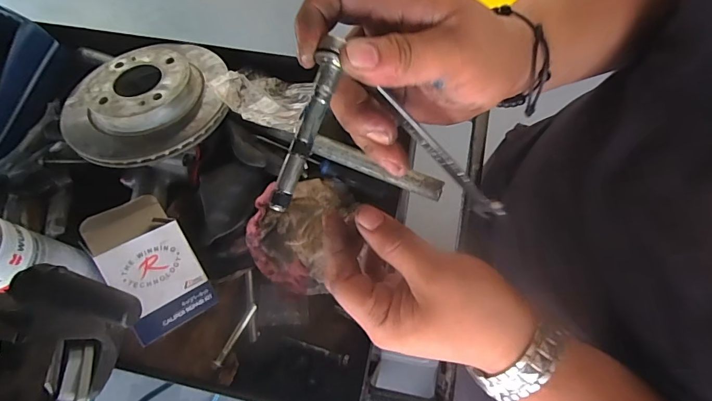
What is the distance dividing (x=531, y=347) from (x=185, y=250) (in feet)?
1.291

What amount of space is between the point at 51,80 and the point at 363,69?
25.28 inches

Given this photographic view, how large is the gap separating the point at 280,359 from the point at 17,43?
0.569 metres

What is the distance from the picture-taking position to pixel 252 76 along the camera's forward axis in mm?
610

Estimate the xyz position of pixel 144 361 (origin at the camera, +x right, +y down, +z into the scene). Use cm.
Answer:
(-25.7, 19.5, 49.9)

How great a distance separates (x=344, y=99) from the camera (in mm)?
213

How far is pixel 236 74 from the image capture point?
22.40 inches

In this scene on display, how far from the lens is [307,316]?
51.4 cm

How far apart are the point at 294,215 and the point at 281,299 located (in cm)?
10.8

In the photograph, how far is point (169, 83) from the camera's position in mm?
531

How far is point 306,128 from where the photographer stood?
20.1 centimetres

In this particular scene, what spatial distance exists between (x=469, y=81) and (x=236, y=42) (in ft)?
6.243

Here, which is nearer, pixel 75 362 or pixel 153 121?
pixel 75 362

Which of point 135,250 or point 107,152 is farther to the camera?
point 107,152

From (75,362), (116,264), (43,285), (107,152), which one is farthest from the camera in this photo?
(107,152)

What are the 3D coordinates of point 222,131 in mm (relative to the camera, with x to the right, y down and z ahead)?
(-178, -92, 549)

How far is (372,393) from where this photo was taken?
46.4 cm

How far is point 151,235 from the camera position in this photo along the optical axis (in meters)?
0.471

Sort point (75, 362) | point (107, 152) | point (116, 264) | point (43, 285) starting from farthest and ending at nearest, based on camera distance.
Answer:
1. point (107, 152)
2. point (116, 264)
3. point (75, 362)
4. point (43, 285)

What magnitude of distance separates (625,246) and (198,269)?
0.427 m

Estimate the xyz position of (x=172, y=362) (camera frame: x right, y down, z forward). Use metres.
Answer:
(-0.223, 0.196, 0.498)

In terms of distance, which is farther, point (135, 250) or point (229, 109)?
point (229, 109)

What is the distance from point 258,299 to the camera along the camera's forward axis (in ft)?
1.697
